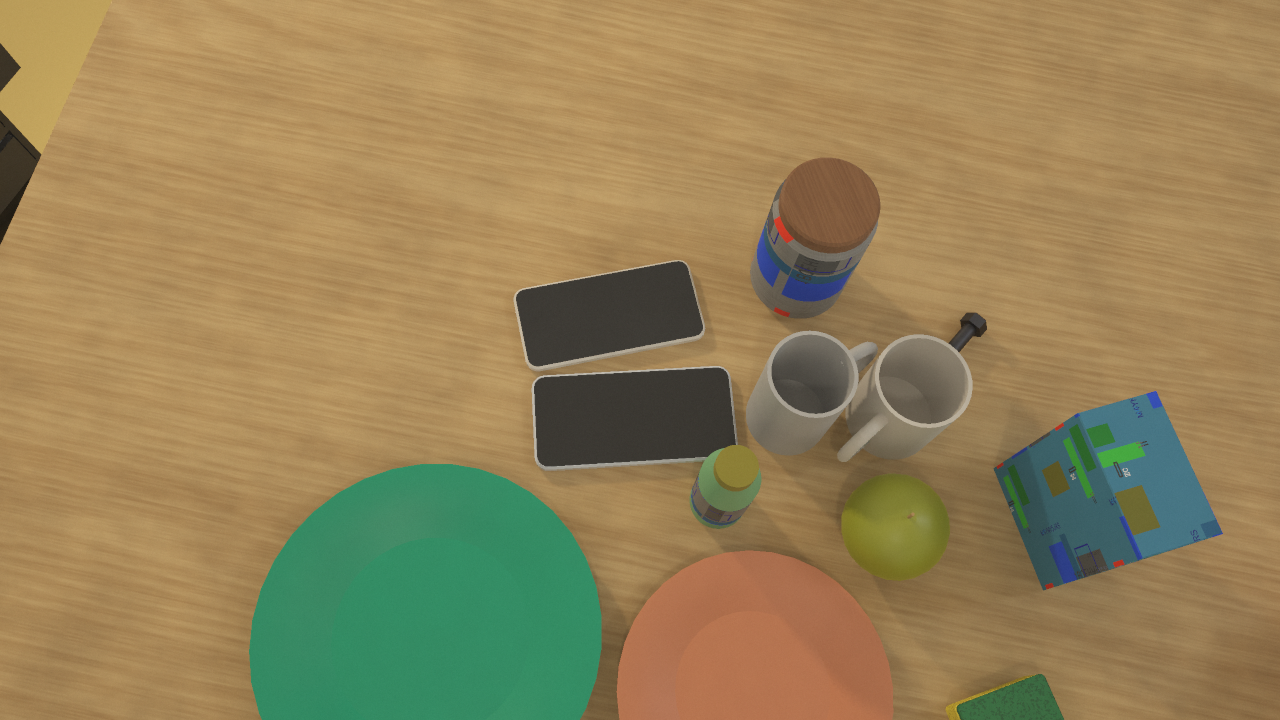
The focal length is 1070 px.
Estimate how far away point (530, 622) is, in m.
0.796
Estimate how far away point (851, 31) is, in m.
0.994
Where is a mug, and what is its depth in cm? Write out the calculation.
Location: (913, 391)
Opposite edges: (867, 451), (951, 346)
Size in the image = sqrt((951 - 867)**2 + (451 - 346)**2) = 134 px
Physical size ~ 10.8 cm
Distance from the camera = focal length * physical size / size in the image = 1070 * 10.8 / 134 = 86.2 cm
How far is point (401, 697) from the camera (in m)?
0.775
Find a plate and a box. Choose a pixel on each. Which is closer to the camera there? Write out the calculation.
Plate: pixel (427, 606), depth ~ 79.7 cm
Box: pixel (1105, 492), depth ~ 70.3 cm
Comparison: 70.3 < 79.7
Closer to the camera: box
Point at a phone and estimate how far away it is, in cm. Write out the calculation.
Location: (632, 417)
Opposite edges: (533, 424), (734, 412)
Size in the image = sqrt((734 - 533)**2 + (424 - 412)**2) = 201 px
Physical size ~ 16.0 cm
Distance from the camera = focal length * physical size / size in the image = 1070 * 16.0 / 201 = 85.2 cm
